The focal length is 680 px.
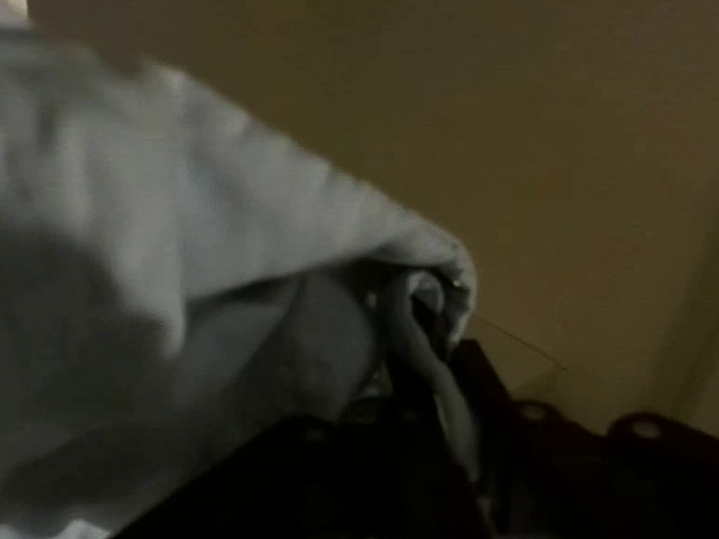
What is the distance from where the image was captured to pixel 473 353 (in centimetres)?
15.6

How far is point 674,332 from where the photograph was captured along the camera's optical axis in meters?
0.465

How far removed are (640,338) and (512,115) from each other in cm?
18.2

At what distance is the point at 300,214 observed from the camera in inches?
5.47

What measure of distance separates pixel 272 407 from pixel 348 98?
491 millimetres

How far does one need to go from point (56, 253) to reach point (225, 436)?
0.052m

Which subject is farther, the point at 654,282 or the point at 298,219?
the point at 654,282

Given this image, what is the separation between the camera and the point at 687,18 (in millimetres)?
421

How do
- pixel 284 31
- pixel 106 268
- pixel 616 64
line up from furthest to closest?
pixel 284 31 > pixel 616 64 > pixel 106 268

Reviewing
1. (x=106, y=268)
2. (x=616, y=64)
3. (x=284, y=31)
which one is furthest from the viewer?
(x=284, y=31)

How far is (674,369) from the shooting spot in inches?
18.61

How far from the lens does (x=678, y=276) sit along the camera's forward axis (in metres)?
0.455

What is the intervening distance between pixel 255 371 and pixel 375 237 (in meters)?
0.040

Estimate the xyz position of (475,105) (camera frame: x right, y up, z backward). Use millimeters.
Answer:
(87, 124, -530)

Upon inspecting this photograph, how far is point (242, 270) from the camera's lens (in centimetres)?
13.9

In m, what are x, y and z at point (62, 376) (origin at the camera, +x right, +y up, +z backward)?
(-0.060, -0.021, -0.132)

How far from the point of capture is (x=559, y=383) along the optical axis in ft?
1.746

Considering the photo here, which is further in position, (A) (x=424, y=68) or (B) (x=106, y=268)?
(A) (x=424, y=68)

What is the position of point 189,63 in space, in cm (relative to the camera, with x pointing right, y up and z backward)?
(-14.3, 17.3, -57.0)

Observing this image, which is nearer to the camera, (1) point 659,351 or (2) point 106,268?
(2) point 106,268

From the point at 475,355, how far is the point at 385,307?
24 millimetres

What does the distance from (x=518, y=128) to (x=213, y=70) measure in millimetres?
261

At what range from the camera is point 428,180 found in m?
0.572
